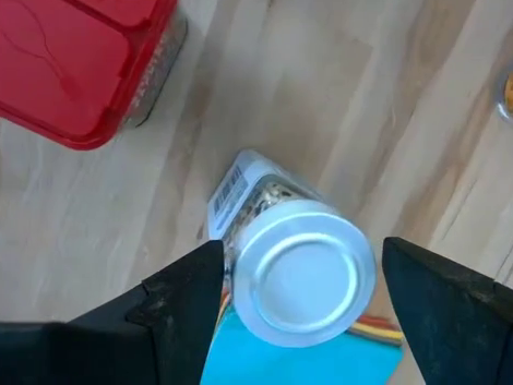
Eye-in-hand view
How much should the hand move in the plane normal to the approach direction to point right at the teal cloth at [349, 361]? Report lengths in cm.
4.5 right, 13.0 down

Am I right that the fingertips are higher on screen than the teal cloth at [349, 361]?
yes

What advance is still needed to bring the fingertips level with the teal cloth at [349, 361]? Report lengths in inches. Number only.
3.3

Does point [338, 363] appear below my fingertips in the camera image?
yes

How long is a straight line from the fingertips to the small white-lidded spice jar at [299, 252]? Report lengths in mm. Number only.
14

